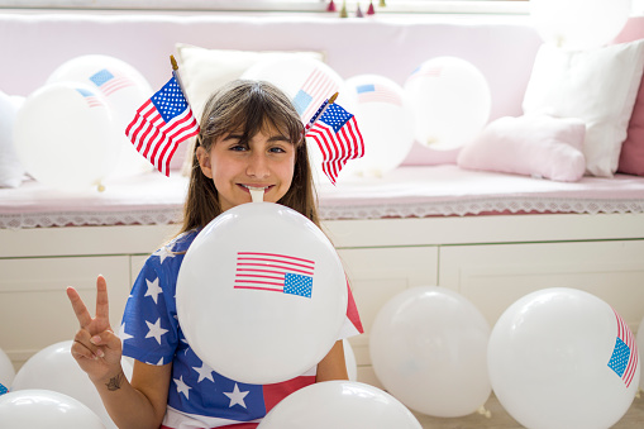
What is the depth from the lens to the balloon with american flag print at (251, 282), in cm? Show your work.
Edges: (262, 202), (262, 384)
Physical size across the line of sight ≈ 21.5 cm
Apparent size = 384 - 202 = 182 px
Focal length ≈ 710 px
Depth = focal length × physical size / apparent size = 710 × 21.5 / 182 = 83.9 cm
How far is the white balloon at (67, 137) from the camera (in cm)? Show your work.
Edges: (67, 82), (68, 188)
Physical size across the line of sight ≈ 27.2 cm
Apparent size = √((68 - 67)² + (188 - 82)²) = 106 px
Depth = focal length × physical size / apparent size = 710 × 27.2 / 106 = 182.2 cm
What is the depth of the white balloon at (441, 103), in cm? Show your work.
Edges: (446, 56), (445, 150)
Physical size across the line of sight ≈ 31.3 cm
Apparent size = √((446 - 445)² + (150 - 56)²) = 94 px
Depth = focal length × physical size / apparent size = 710 × 31.3 / 94 = 236.4 cm
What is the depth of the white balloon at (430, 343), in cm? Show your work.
Edges: (431, 286), (432, 416)
Physical size across the line of sight ≈ 31.5 cm
Apparent size = √((432 - 431)² + (416 - 286)²) = 130 px
Depth = focal length × physical size / apparent size = 710 × 31.5 / 130 = 172.0 cm
